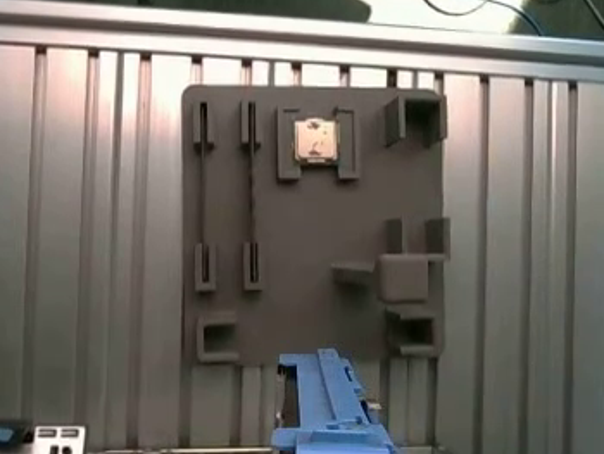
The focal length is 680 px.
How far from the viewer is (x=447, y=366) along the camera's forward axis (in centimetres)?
56.2

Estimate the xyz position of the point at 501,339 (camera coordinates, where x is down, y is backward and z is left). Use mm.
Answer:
(94, -569, -166)

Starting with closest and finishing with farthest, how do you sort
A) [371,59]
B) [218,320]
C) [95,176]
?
[218,320] → [95,176] → [371,59]

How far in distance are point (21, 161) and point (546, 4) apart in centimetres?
132.1

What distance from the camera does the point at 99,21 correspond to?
532mm

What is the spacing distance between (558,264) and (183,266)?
12.33 inches

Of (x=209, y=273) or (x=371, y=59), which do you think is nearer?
(x=209, y=273)

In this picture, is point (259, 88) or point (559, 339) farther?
point (559, 339)

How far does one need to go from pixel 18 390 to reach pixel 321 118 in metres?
0.314

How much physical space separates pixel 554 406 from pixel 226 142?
350 mm

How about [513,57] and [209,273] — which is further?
[513,57]

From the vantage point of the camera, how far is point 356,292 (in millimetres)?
546

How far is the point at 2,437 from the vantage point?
37.5 centimetres

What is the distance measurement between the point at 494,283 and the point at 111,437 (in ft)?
1.088

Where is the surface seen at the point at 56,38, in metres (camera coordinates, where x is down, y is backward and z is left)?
(-0.146, -0.527, 0.191)

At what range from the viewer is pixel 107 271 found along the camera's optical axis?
1.719ft

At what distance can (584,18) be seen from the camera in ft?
4.994

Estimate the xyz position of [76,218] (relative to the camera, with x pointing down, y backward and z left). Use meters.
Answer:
(-0.007, -0.523, 0.173)

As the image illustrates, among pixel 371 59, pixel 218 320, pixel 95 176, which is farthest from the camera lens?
pixel 371 59

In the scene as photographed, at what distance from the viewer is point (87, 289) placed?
521 mm

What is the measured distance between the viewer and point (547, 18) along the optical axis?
1.511m

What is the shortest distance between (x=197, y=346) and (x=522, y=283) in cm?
27.6

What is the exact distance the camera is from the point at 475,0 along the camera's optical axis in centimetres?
148.9
